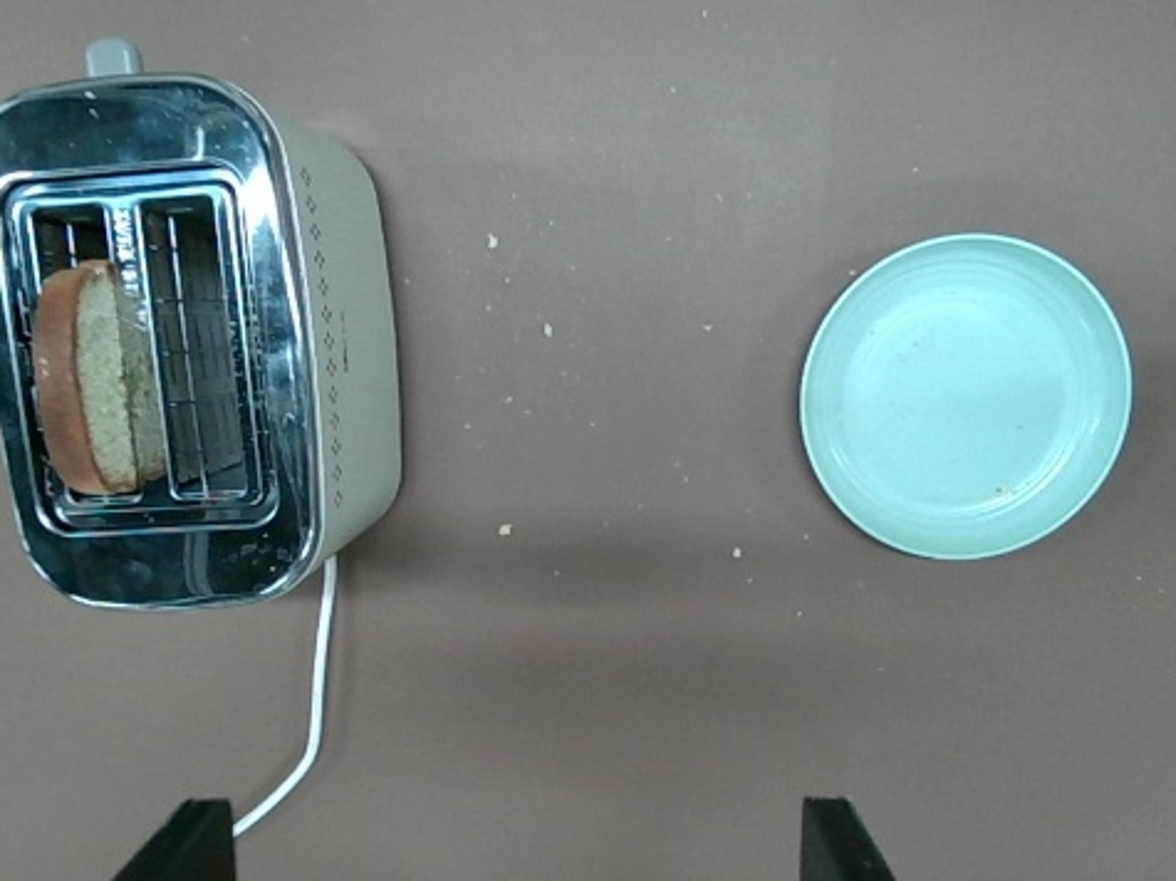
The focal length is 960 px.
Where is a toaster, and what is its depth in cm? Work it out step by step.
Position in the image: (236, 221)
Edges: (153, 76), (228, 603)
Apparent size = sqrt((228 - 153)^2 + (603 - 76)^2) = 532 px
Physical size: about 24.2 cm
Depth = focal length * physical size / apparent size = 960 * 24.2 / 532 = 43.7 cm
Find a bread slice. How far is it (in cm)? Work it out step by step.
Position in the image: (97, 409)
Edges: (78, 268), (110, 494)
Apparent size = sqrt((110 - 78)^2 + (494 - 268)^2) = 228 px
Physical size: about 9.9 cm
Depth = focal length * physical size / apparent size = 960 * 9.9 / 228 = 41.7 cm
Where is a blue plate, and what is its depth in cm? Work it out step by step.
Position in the image: (966, 369)
Edges: (800, 397), (1130, 397)
Apparent size = 1130 - 800 = 330 px
Physical size: about 19.8 cm
Depth = focal length * physical size / apparent size = 960 * 19.8 / 330 = 57.6 cm
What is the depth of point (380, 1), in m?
0.583
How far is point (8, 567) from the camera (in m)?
0.654
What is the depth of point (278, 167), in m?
0.429
